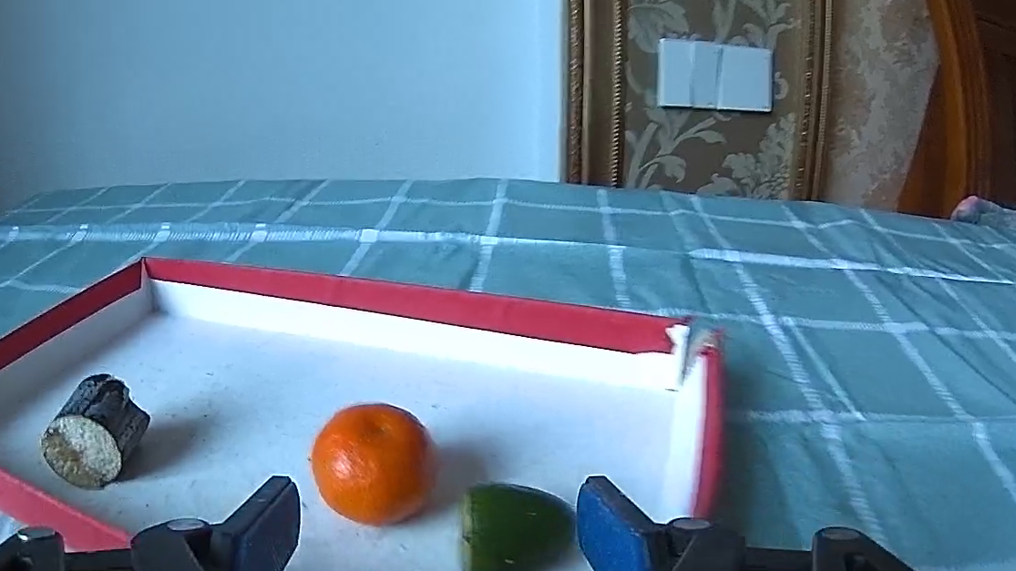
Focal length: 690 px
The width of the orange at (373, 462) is 4.2 centimetres.
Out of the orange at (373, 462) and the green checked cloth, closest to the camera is the orange.
